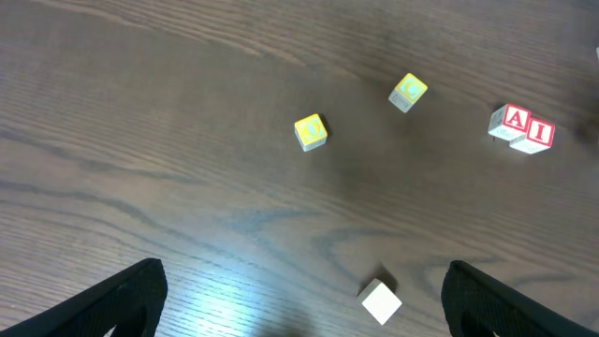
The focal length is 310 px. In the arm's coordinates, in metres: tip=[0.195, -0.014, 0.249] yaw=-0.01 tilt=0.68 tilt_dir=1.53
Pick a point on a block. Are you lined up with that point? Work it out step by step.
Block: at (377, 298)
Spot straight below the gripper: (294, 249)
Gap right in the image: about 0.085 m
Gap up in the image: about -0.047 m
Image right, in the arm's axes = (cos(yaw), sin(yaw)) = (cos(-0.01), sin(-0.01)) = (1.000, -0.010)
Image up, in the arm's axes = (-sin(yaw), cos(yaw)) = (0.010, 1.000)
Move = gap right * image right + gap up * image up = 0.085 * (1.000, -0.010) + (-0.047) * (0.010, 1.000) = (0.085, -0.048) m
New position = tip + move = (0.195, -0.014) + (0.085, -0.048) = (0.280, -0.062) m
Length of the move = sqrt(0.085^2 + (-0.048)^2) = 0.098 m
Lined up (within 0.02 m)? 0.098 >= 0.02, so no
